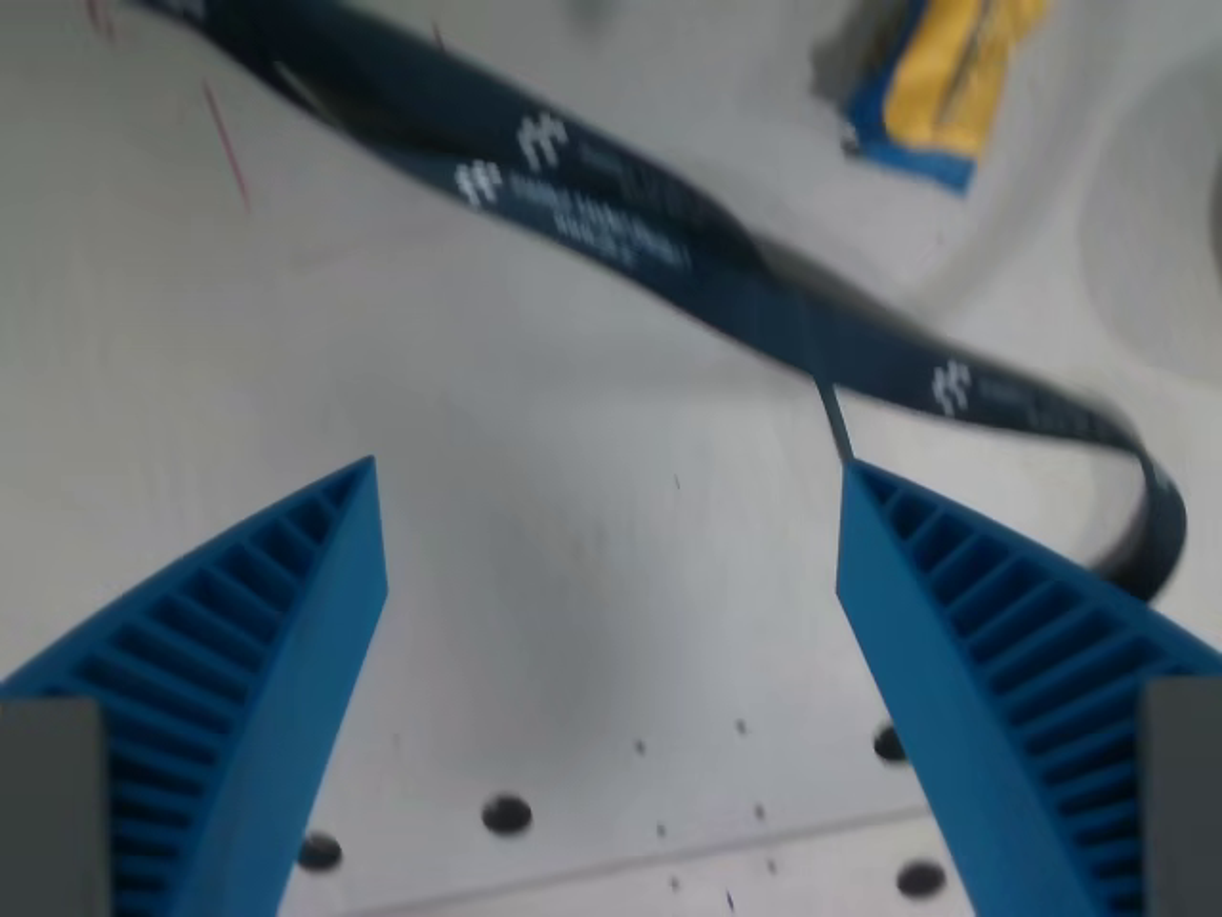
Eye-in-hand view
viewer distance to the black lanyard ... 310 millimeters
